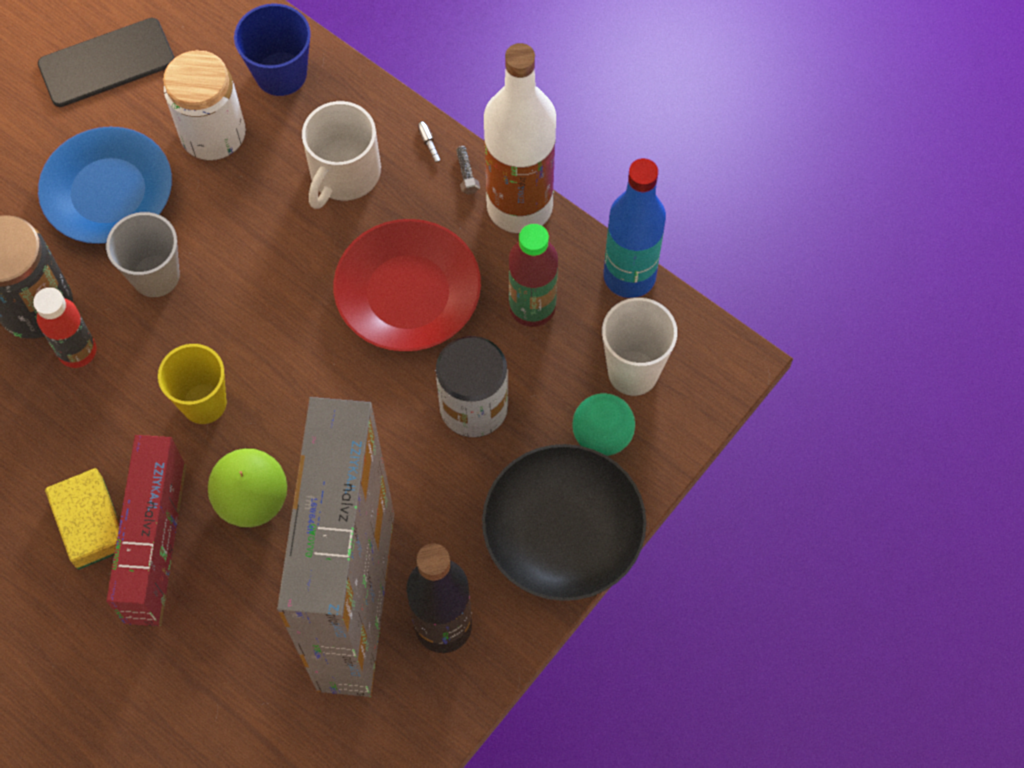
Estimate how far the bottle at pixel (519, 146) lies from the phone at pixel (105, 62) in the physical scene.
Around 0.57 metres.
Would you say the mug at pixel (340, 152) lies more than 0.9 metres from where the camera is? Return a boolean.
true
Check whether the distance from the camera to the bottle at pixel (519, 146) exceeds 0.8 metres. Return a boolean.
true
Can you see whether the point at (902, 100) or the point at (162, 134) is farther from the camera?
The point at (902, 100) is more distant.
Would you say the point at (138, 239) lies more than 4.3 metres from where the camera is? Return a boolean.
false
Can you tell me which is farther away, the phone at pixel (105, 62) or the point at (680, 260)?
The point at (680, 260) is the farther one.
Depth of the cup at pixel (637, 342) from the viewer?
It's roughly 1.87 metres from the lens.
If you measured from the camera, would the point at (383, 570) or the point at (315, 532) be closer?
Looks like the point at (315, 532).
